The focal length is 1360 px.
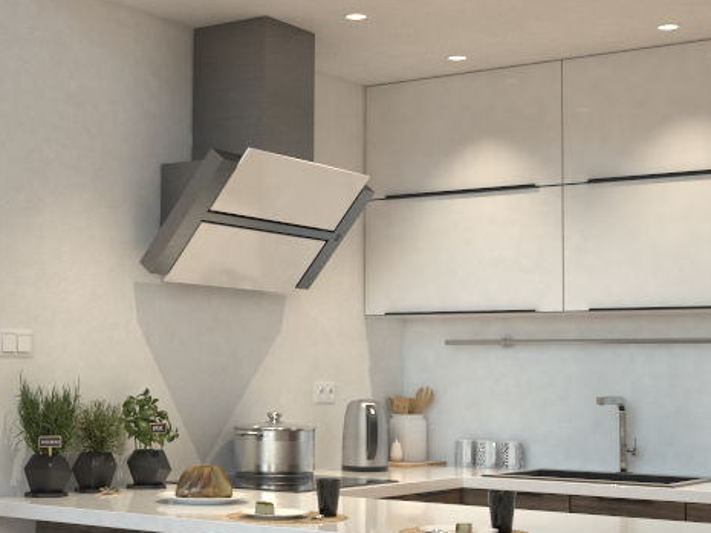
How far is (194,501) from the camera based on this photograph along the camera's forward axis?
3.67 meters

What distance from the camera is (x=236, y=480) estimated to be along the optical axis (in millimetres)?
4486

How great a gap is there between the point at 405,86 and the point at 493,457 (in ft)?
5.00

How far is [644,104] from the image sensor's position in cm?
497

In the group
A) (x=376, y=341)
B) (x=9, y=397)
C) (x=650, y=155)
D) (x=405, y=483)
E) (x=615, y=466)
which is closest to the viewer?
(x=9, y=397)

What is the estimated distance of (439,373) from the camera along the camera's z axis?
5695mm

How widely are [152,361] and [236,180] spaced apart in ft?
2.17

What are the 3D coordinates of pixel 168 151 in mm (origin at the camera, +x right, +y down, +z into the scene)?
(-628, -386, 4530)

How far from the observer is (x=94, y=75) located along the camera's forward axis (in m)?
4.23

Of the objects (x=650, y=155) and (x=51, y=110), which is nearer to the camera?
(x=51, y=110)

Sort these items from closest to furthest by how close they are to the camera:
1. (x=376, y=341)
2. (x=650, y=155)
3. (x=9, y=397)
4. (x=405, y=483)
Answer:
(x=9, y=397), (x=405, y=483), (x=650, y=155), (x=376, y=341)

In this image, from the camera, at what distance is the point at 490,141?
5.29 metres

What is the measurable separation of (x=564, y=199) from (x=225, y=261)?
1.35m

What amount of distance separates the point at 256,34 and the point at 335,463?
1759 mm

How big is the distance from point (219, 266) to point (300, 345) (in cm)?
72

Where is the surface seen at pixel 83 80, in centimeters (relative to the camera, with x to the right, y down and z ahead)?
(-85, -58, 419)

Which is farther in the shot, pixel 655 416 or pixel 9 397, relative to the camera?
pixel 655 416

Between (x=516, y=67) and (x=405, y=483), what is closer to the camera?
(x=405, y=483)

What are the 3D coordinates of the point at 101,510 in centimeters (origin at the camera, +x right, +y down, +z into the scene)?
(-66, 63, 346)

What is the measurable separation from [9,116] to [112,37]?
1.79ft

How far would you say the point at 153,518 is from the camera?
3.37 meters

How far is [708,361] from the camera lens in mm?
5100

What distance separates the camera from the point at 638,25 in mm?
4667
